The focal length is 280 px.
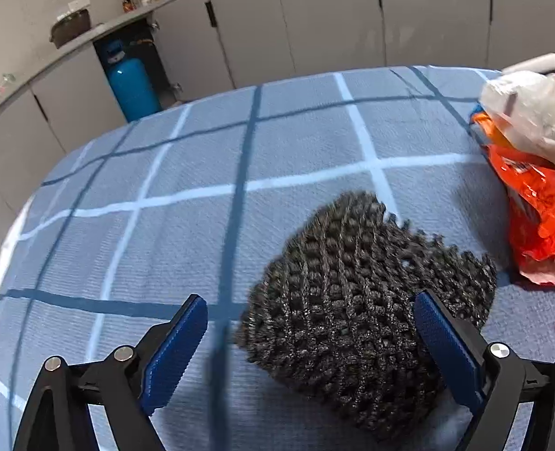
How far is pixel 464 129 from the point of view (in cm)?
20.5

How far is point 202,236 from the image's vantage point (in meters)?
0.196

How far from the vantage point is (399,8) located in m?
0.748

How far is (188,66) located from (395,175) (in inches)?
64.43

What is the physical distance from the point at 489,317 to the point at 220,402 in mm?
143

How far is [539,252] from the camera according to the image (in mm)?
97

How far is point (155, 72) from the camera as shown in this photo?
1523 millimetres

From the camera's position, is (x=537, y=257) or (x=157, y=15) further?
(x=157, y=15)

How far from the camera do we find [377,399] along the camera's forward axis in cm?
9.0

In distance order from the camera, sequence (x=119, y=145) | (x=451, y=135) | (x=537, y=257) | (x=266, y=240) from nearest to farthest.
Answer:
1. (x=537, y=257)
2. (x=266, y=240)
3. (x=451, y=135)
4. (x=119, y=145)

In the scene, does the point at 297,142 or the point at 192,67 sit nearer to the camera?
the point at 297,142

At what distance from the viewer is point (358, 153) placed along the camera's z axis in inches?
8.31

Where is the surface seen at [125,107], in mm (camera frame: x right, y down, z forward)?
(-937, -696, 1421)

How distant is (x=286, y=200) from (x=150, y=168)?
17.1 cm

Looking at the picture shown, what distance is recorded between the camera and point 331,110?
26.4 cm

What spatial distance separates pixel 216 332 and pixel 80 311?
0.408ft

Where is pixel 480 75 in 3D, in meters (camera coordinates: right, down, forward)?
(0.278, -0.212, 0.275)

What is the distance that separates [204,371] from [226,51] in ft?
4.903

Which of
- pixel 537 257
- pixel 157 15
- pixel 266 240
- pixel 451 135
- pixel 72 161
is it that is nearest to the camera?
pixel 537 257

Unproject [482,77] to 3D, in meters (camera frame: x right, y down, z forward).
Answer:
(0.277, -0.207, 0.271)

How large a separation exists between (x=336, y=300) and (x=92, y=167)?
1.232ft

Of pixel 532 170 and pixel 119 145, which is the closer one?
pixel 532 170

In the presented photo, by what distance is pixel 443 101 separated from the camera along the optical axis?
0.788 ft
